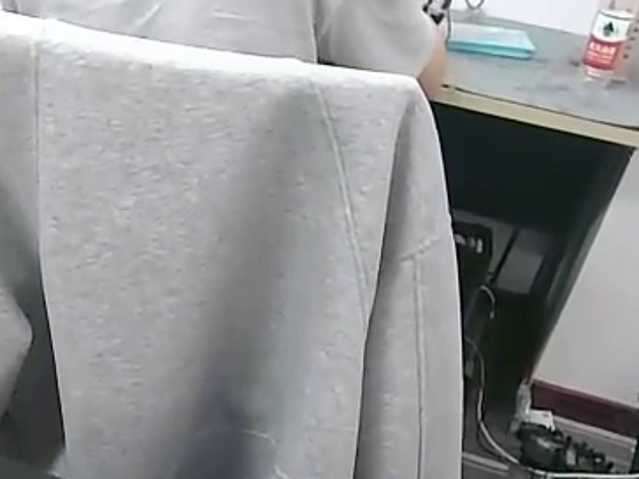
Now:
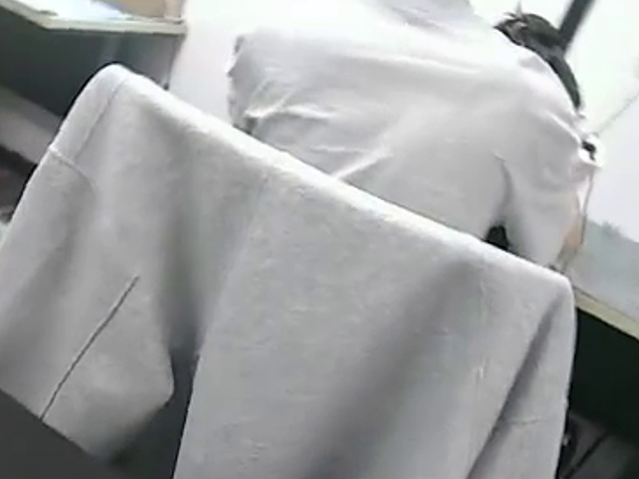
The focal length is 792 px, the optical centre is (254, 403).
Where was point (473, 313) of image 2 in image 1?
[320, 150]
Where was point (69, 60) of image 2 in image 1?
out of view
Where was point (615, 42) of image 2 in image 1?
out of view
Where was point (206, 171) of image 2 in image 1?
out of view
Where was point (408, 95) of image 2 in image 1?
out of view
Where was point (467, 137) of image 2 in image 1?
out of view
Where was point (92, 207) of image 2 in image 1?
out of view
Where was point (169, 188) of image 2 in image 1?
out of view
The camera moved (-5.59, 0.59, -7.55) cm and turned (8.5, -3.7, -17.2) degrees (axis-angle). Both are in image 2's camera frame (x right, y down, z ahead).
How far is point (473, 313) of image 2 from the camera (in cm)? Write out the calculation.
Same point in image 1: (320, 150)
Lens distortion: small
With the camera's turn undone = (320, 150) rotated by (-8.5, 3.7, 17.2) degrees = (421, 308)
Parallax in x = 421 - 473 = -52 px
Pixels from centre = 421 - 254 = 167 px
Depth = (focal length × move right - pixels from centre × move ahead) / parallax = (792 × (-5.59) - 167 × (-7.55)) / (-52) = (-4427.28 - (-1260.85)) / (-52) = -3166.43 / (-52) = 60.9 cm
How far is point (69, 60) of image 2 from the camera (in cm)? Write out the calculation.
Same point in image 1: out of view, so can't triangulate
Depth by eye ≈ 208.6 cm
